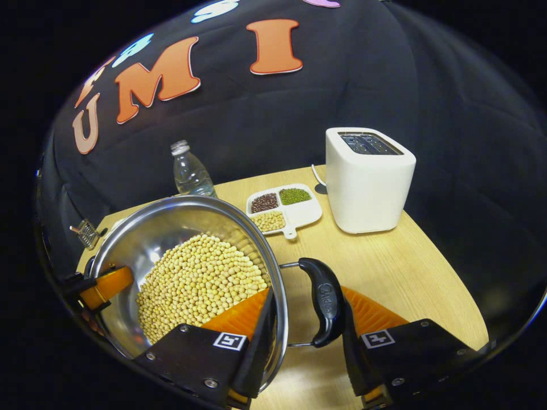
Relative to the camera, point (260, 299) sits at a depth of 4 in.
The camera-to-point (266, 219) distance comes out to 14 in.
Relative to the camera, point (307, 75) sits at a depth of 16 in.
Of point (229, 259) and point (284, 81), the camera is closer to point (229, 259).
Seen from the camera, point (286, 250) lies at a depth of 12 in.
